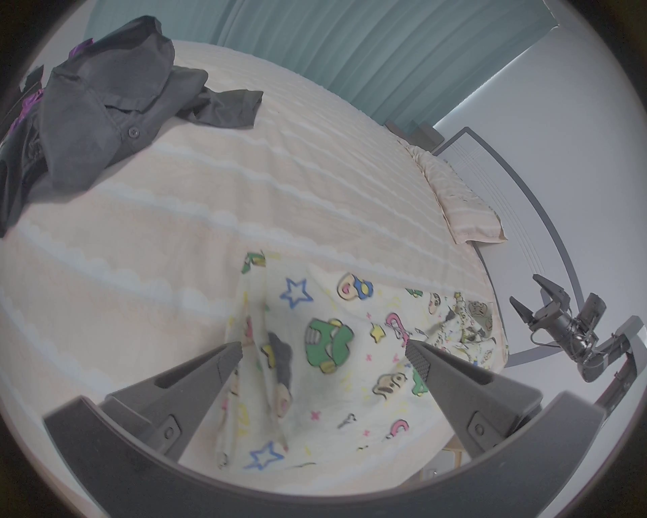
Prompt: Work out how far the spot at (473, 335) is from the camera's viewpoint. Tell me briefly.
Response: I'd say 11.9 inches.

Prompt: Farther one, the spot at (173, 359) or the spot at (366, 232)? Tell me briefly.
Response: Probably the spot at (366, 232).

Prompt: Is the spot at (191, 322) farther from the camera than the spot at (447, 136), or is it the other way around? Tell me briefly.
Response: The spot at (447, 136) is further away.

